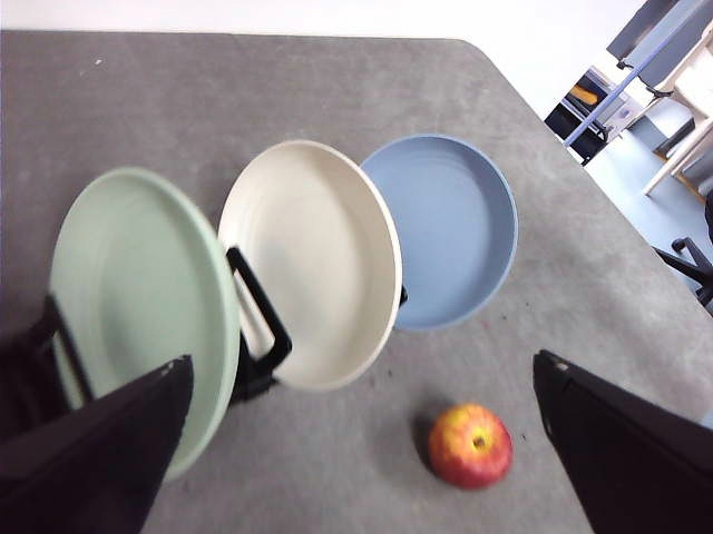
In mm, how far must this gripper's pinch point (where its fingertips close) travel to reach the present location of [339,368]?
276

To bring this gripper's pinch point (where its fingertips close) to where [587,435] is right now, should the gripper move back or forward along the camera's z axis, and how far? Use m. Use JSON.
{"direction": "back", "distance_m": 0.024}

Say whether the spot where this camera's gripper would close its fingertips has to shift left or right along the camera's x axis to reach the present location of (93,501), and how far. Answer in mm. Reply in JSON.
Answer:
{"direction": "left", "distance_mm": 49}

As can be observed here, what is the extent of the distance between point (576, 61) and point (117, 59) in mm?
1222

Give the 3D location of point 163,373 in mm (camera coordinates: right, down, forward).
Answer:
(-46, 24, 116)

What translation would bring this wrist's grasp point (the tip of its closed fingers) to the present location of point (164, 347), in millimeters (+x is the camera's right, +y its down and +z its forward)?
(-139, 29, 219)

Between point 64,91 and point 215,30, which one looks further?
point 215,30

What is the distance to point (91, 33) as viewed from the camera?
61.8 centimetres

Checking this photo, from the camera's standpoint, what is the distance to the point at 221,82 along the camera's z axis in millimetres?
669

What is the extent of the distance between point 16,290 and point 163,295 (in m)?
0.169

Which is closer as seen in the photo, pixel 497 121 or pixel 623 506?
pixel 623 506

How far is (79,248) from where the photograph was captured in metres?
0.377

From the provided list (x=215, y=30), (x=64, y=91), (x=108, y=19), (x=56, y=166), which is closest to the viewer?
(x=56, y=166)

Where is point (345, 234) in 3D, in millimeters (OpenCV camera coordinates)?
(-15, -27, 409)

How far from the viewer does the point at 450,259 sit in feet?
1.687

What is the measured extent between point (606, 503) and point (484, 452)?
0.364 metres

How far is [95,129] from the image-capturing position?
21.41 inches

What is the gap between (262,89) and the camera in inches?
27.46

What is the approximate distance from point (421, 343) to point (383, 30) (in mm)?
611

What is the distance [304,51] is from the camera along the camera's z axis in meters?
0.793

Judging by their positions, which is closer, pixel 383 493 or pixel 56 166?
pixel 383 493

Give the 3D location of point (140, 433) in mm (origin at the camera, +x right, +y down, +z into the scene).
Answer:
(-46, 34, 105)

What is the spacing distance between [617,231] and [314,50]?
592 millimetres

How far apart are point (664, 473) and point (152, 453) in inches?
3.91

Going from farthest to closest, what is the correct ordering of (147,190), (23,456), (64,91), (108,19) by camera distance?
(108,19) > (64,91) > (147,190) > (23,456)

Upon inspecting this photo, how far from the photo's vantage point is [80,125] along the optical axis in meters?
0.539

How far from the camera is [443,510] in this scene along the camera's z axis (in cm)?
46.5
